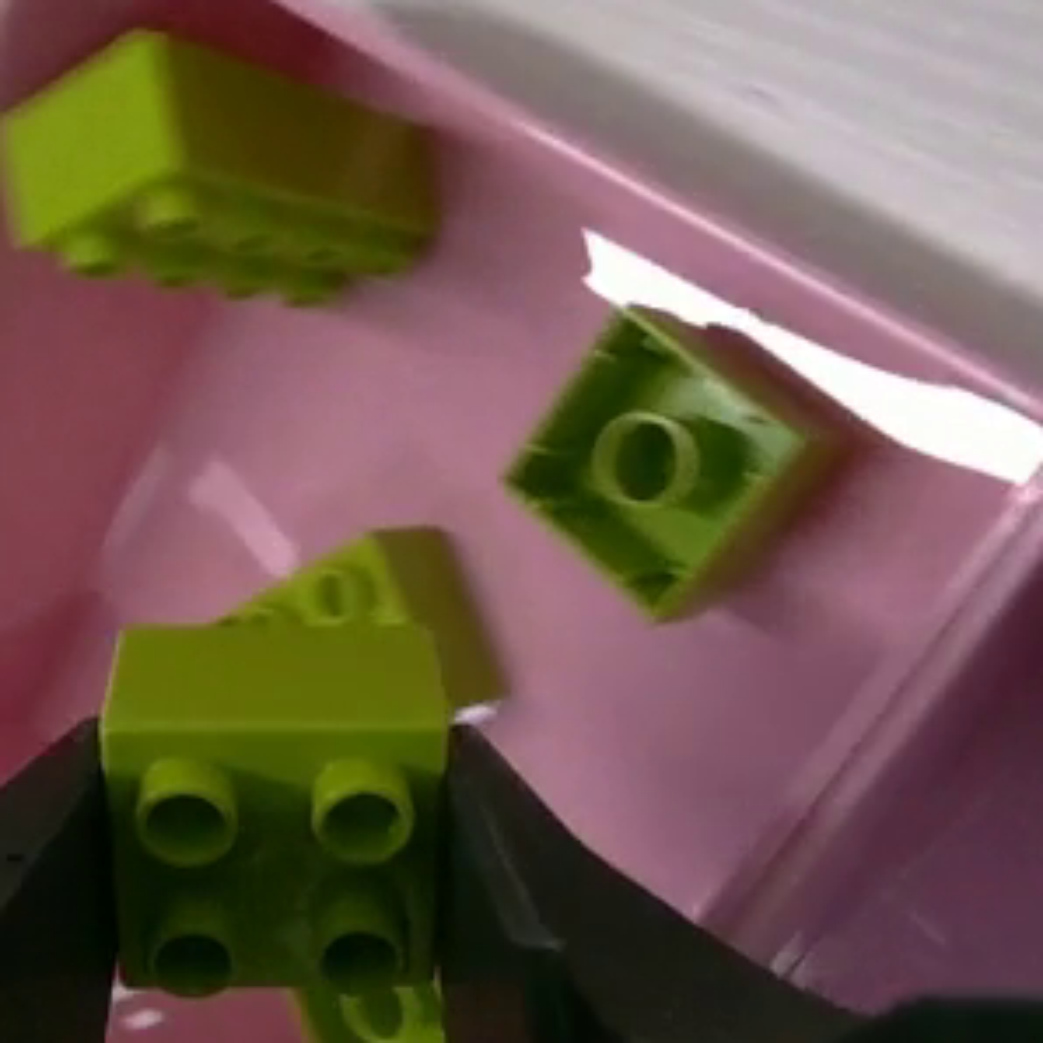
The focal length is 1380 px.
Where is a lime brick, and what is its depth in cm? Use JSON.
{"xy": [180, 166], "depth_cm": 17.6}
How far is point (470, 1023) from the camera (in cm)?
9.8
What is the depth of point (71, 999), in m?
0.114
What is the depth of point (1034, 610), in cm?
14.1
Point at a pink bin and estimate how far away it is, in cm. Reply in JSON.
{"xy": [950, 701], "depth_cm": 12.8}
